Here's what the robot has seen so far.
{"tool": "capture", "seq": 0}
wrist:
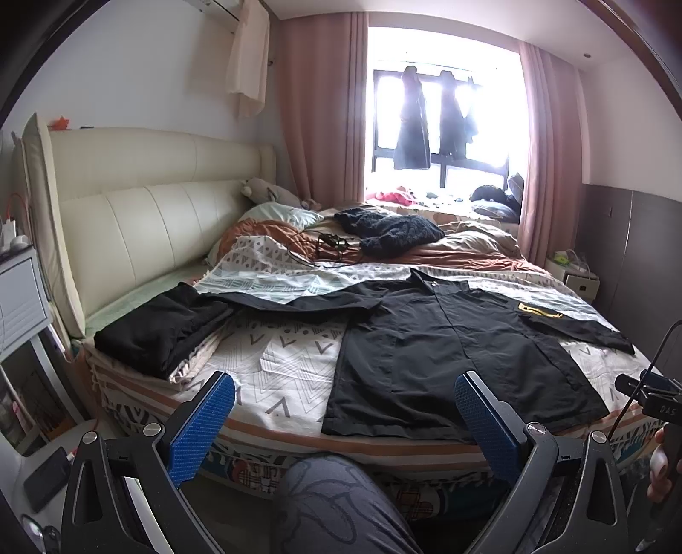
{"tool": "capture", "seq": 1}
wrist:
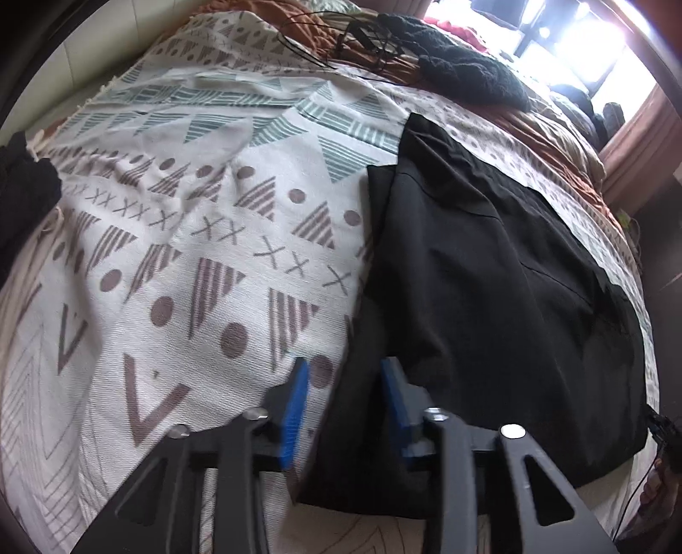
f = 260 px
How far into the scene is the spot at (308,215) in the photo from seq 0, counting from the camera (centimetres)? 134.7 cm
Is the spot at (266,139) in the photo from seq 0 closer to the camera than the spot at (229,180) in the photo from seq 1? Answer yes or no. no
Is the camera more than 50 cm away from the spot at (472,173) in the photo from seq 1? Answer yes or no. no
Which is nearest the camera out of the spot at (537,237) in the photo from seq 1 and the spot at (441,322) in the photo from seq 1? the spot at (441,322) in the photo from seq 1
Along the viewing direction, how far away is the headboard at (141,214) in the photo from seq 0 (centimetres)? 74.2 cm
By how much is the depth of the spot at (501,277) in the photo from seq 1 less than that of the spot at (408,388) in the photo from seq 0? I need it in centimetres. 25.8 cm
